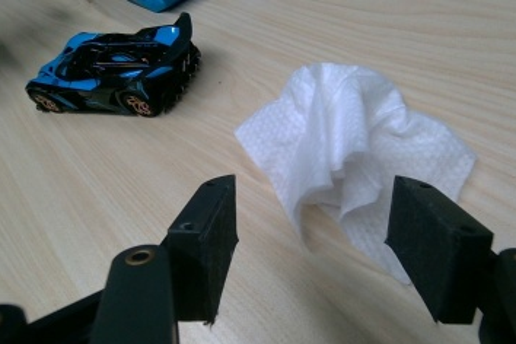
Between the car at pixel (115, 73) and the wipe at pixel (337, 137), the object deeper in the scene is the car.
